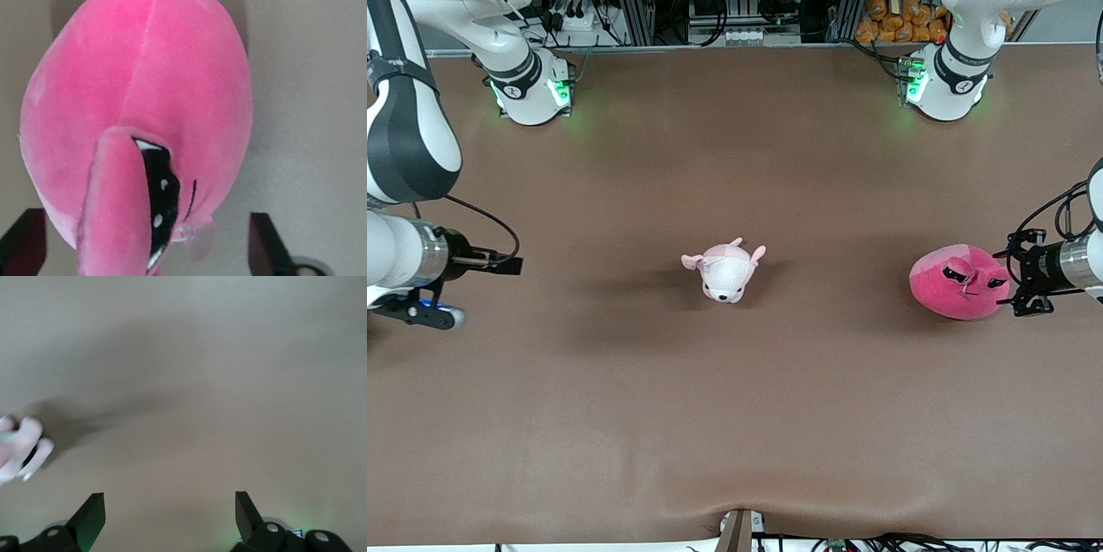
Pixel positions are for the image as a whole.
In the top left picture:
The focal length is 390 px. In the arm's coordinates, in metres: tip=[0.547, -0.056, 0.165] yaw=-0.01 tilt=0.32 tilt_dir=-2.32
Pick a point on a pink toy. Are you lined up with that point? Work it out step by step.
Pink toy: pixel (140, 79)
Going straight down, the gripper lands at: (147, 239)
Gap right in the picture ≈ -0.011 m
Gap up in the picture ≈ 0.060 m
Picture right, in the arm's axes = (cos(yaw), sin(yaw)) = (cos(-0.01), sin(-0.01)) = (1.000, -0.010)
Picture up, in the arm's axes = (-sin(yaw), cos(yaw)) = (0.010, 1.000)
Move = gap right × picture right + gap up × picture up = -0.011 × (1.000, -0.010) + 0.060 × (0.010, 1.000) = (-0.010, 0.060) m
New position = tip + move = (0.547, -0.056) + (-0.010, 0.060) = (0.537, 0.004) m
Length of the move = √((-0.010)² + 0.060²) = 0.061 m
Lined up (within 0.02 m)? 0.061 ≥ 0.02, so no
